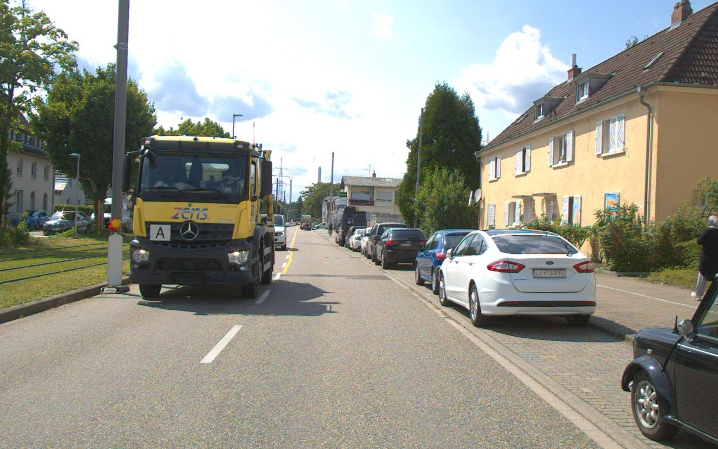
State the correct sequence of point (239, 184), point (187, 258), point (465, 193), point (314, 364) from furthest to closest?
1. point (465, 193)
2. point (239, 184)
3. point (187, 258)
4. point (314, 364)

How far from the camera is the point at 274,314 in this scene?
1208cm

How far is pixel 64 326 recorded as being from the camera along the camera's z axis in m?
10.5

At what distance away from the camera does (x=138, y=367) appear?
24.6 ft

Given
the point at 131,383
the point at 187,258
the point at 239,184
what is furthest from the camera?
the point at 239,184

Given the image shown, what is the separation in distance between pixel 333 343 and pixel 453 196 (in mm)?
41733

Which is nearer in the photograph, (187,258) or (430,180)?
(187,258)

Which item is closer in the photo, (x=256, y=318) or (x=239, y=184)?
(x=256, y=318)

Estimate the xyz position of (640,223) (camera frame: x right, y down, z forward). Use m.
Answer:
(10.17, -0.02, 24.98)

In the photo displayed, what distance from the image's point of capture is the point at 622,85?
2803 cm

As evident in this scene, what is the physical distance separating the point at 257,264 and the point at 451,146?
46625mm

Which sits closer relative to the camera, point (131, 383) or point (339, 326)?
point (131, 383)

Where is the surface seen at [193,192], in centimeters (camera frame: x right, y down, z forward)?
(-328, -60, 1389)

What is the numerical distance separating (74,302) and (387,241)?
13.0m

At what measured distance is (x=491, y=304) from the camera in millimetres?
10324

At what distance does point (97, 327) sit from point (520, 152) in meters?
32.0

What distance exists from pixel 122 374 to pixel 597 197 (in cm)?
2502

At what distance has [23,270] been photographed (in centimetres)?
2034

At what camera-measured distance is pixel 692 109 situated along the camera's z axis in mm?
24146

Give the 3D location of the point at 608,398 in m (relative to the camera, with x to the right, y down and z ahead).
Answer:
(2.26, 1.50, 6.27)

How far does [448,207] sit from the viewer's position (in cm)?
4998

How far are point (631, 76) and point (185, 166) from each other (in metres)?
20.4

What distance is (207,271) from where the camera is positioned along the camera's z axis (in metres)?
13.8
